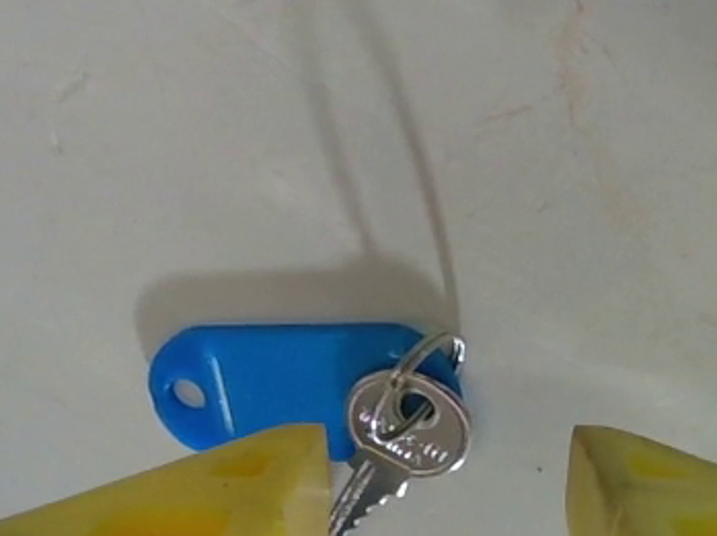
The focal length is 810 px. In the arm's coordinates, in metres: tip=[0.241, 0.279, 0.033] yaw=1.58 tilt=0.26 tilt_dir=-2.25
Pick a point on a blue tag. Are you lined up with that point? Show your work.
Blue tag: pixel (224, 380)
Spot straight below the gripper: (475, 378)
Offset right in the picture ~ -0.038 m
Offset up in the picture ~ -0.005 m
Picture right, in the arm's axes = (cos(yaw), sin(yaw)) = (cos(1.58), sin(1.58)) = (-0.009, 1.000)
Picture up, in the arm's axes = (-sin(yaw), cos(yaw)) = (-1.000, -0.009)
Move = offset right * picture right + offset up * picture up = -0.038 * (-0.009, 1.000) + (-0.005) * (-1.000, -0.009) = (0.005, -0.038) m
Goal = tip + move = (0.241, 0.279) + (0.005, -0.038) = (0.246, 0.241) m
Length of the move = sqrt(0.005**2 + (-0.038)**2) = 0.038 m
Lined up (within 0.02 m)? 0.038 >= 0.02, so no
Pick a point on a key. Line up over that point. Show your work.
Key: pixel (430, 442)
Spot straight below the gripper: (475, 378)
Offset right in the picture ~ -0.006 m
Offset up in the picture ~ -0.009 m
Picture right, in the arm's axes = (cos(yaw), sin(yaw)) = (cos(1.58), sin(1.58)) = (-0.009, 1.000)
Picture up, in the arm's axes = (-sin(yaw), cos(yaw)) = (-1.000, -0.009)
Move = offset right * picture right + offset up * picture up = -0.006 * (-0.009, 1.000) + (-0.009) * (-1.000, -0.009) = (0.009, -0.006) m
Goal = tip + move = (0.241, 0.279) + (0.009, -0.006) = (0.250, 0.273) m
Length of the move = sqrt(0.009**2 + (-0.006)**2) = 0.011 m
Lined up already (within 0.02 m)? 0.011 < 0.02, so yes
